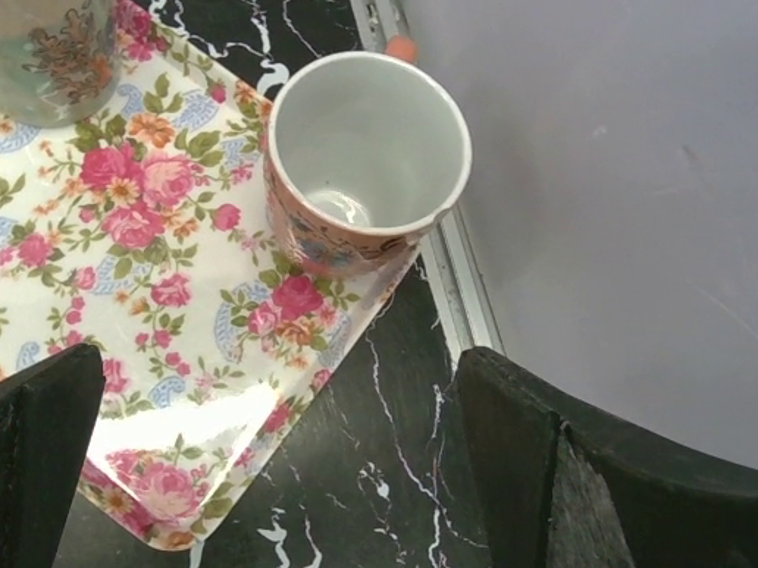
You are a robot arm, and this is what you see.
The side-to-side move that centers the gripper on the cup near x=366, y=144 is 3.7cm to the right.
The along-axis distance from the fingertips to the floral tray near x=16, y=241 works out to 14.4cm.
Compared with the jaws, the floral tray is off to the left.
The forward distance from the fingertips along the gripper's axis to the cup near x=366, y=144 is 16.1cm.
